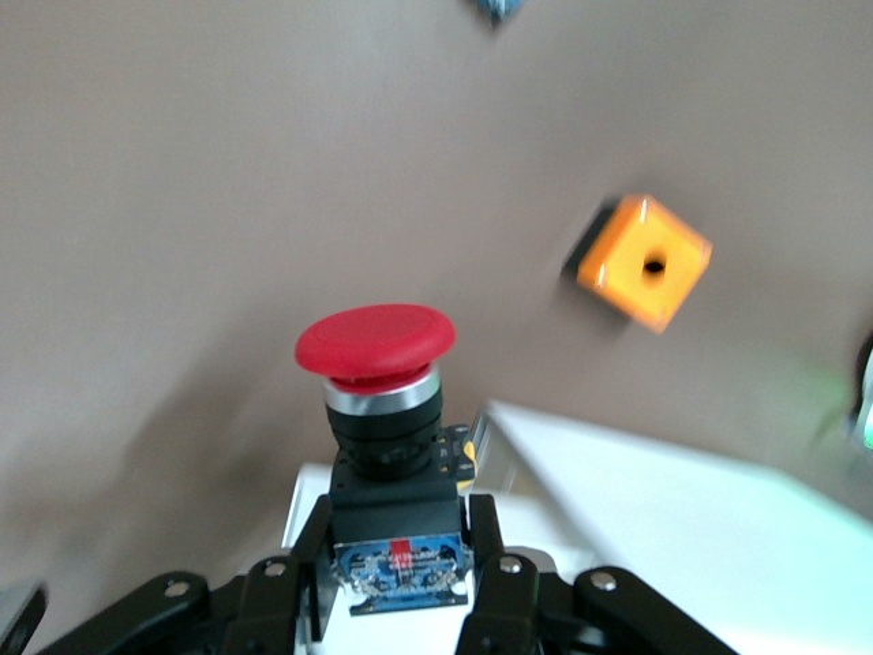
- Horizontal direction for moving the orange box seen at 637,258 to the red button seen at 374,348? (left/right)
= left
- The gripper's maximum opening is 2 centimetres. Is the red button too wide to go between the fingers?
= yes
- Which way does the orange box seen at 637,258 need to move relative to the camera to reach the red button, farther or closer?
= closer
